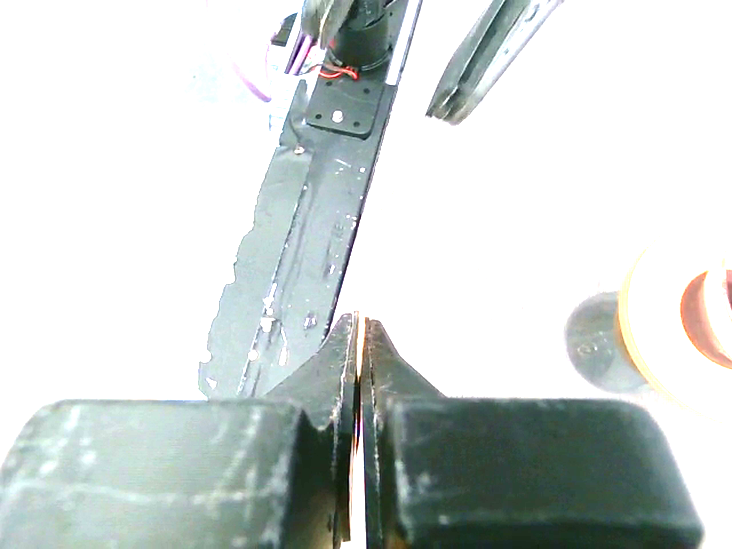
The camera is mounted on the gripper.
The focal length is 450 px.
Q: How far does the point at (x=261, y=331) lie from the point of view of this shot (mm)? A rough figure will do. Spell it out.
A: Four hundred six millimetres.
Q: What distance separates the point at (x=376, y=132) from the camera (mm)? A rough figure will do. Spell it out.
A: Four hundred fifty-three millimetres.
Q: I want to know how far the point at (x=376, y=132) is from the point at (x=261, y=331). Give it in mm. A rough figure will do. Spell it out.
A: Two hundred twenty-seven millimetres.
